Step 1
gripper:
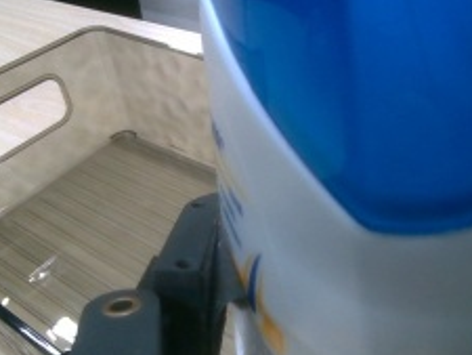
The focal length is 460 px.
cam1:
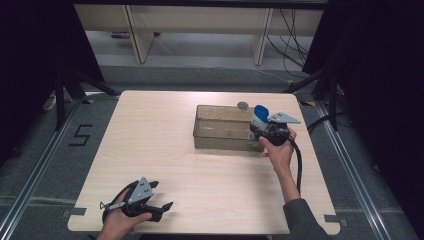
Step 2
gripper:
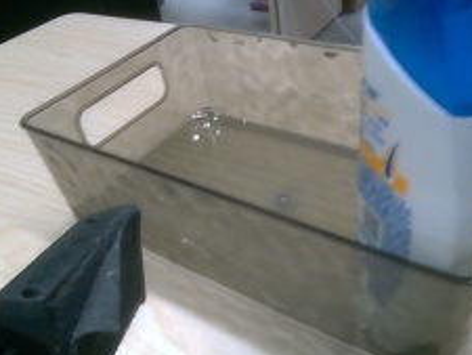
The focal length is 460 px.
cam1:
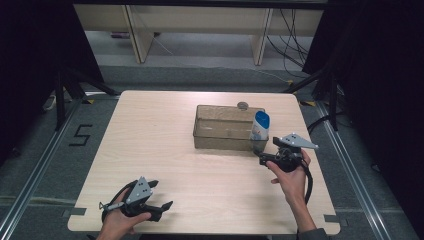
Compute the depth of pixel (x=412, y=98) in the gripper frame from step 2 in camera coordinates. 125mm.
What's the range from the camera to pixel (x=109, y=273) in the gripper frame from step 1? 239mm.
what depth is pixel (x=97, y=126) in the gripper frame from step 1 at 310mm.
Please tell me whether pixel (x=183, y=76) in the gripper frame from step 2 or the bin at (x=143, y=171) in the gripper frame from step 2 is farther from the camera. Pixel (x=183, y=76) in the gripper frame from step 2.
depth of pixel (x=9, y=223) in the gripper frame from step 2 330mm.
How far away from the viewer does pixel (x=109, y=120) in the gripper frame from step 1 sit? 316mm.
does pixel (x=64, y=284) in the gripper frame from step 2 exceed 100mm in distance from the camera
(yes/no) No.
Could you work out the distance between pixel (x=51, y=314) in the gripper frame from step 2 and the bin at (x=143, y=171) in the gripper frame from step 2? 157mm.
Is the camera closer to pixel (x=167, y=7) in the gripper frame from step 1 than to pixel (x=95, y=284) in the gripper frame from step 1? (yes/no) No.
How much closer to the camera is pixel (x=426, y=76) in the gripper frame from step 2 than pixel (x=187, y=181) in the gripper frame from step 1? 169mm.
